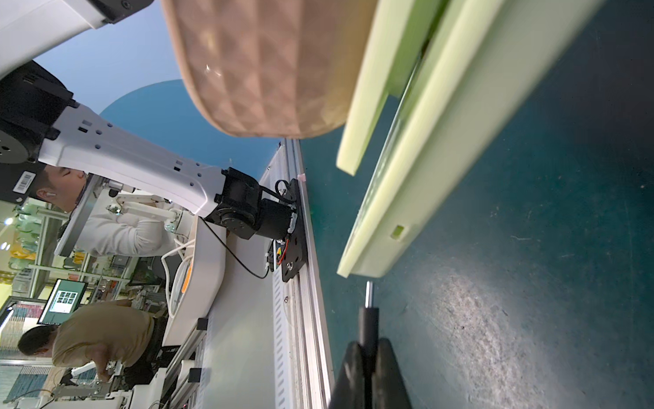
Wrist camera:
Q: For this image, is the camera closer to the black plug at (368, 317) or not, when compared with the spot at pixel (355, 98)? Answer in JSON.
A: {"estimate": false}
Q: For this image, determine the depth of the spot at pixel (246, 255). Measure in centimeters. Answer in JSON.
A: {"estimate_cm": 75.9}
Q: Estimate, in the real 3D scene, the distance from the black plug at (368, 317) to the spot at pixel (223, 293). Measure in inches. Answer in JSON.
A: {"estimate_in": 32.3}
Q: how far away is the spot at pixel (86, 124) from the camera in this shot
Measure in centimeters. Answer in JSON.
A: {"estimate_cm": 40.5}
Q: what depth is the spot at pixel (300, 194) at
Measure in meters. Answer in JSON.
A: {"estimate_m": 0.597}
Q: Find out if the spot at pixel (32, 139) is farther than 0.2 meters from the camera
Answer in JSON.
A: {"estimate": true}
